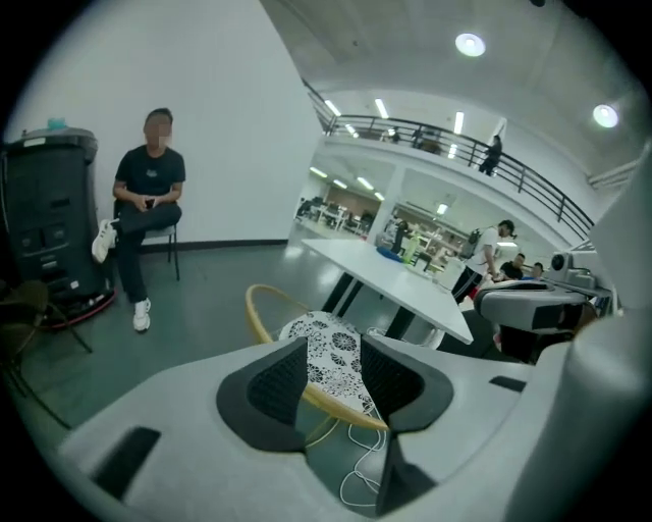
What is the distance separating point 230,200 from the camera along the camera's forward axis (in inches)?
62.74

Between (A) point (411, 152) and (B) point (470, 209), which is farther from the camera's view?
(B) point (470, 209)

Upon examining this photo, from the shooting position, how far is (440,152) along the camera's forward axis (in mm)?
2930

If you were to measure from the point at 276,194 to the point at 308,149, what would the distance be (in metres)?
0.888

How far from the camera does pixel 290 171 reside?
2.074 meters

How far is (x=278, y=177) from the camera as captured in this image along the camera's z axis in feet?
6.457

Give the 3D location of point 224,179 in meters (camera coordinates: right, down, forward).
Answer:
(-1.198, -0.913, 1.413)

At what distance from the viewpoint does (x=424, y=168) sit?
9.114 feet

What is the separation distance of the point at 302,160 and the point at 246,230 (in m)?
1.362

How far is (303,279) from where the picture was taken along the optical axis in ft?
6.003

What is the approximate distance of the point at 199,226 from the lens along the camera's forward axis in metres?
1.422

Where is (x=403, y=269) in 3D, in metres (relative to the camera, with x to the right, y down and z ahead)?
(0.409, 0.048, 0.825)

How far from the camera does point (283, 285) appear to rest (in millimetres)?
1555

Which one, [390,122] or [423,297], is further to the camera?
[390,122]

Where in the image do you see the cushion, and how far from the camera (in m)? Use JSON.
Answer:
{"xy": [324, 328], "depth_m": 0.585}

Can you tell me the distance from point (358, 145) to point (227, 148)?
10.737 feet

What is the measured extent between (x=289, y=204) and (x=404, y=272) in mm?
2171

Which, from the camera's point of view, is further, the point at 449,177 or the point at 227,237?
the point at 449,177
